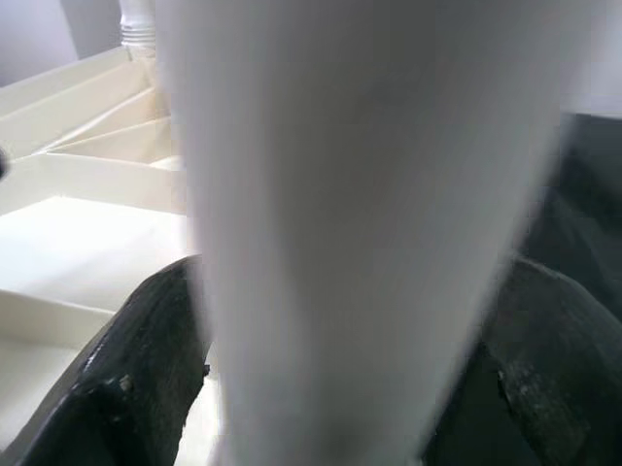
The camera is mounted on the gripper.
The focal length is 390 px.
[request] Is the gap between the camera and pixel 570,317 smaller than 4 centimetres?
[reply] No.
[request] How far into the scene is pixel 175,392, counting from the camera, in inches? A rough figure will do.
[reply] Approx. 3 inches.
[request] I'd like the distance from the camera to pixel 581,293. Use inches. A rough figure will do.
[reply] Approx. 3 inches.
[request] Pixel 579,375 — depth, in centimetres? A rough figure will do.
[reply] Approx. 6 centimetres.
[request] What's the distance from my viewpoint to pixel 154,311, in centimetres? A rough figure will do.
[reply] Approx. 6 centimetres.
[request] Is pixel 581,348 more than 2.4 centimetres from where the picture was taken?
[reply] Yes.
